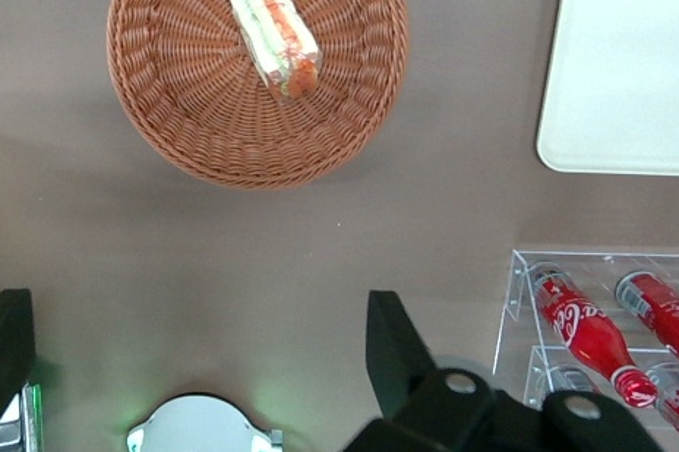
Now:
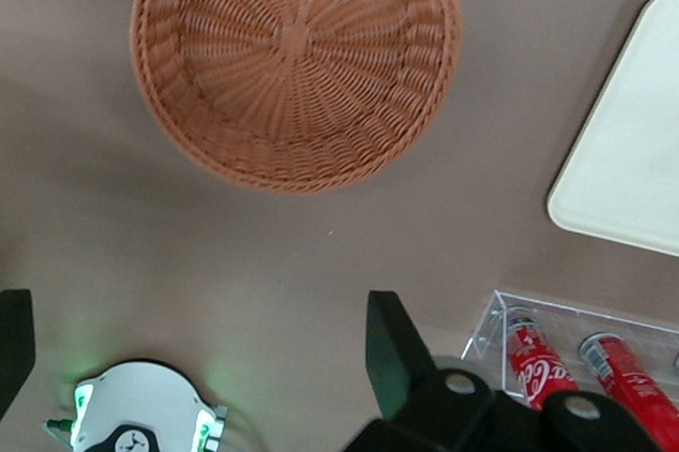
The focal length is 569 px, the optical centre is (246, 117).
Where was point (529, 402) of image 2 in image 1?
[567, 350]
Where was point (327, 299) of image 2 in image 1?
[351, 293]
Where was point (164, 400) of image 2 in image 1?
[214, 428]
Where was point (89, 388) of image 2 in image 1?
[140, 433]
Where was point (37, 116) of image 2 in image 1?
[43, 167]
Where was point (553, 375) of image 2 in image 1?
[585, 314]
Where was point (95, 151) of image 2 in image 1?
[102, 190]
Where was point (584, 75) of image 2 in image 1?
[536, 19]
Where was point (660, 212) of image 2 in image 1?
[650, 136]
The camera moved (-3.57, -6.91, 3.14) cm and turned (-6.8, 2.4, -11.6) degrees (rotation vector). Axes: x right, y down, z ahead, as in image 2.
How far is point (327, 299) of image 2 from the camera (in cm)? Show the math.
In image 1: (351, 293)
Lens distortion: small
Without the rotation = (351, 293) rotated by (6.8, -2.4, 11.6) degrees = (294, 235)
Parallax in y = 235 - 299 = -64 px
Pixels from centre = 235 - 117 = 118 px
Depth = (focal length * move down - pixels from centre * move ahead) / parallax = (569 * (-6.91) - 118 * 3.14) / (-64) = (-3931.79 - 370.52) / (-64) = -4302.31 / (-64) = 67.2 cm
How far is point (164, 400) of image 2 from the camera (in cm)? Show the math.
In image 1: (214, 428)
Lens distortion: small
Without the rotation = (214, 428) rotated by (6.8, -2.4, 11.6) degrees = (140, 333)
Parallax in y = 333 - 400 = -67 px
Pixels from centre = 333 - 117 = 216 px
Depth = (focal length * move down - pixels from centre * move ahead) / parallax = (569 * (-6.91) - 216 * 3.14) / (-67) = (-3931.79 - 678.24) / (-67) = -4610.03 / (-67) = 68.8 cm
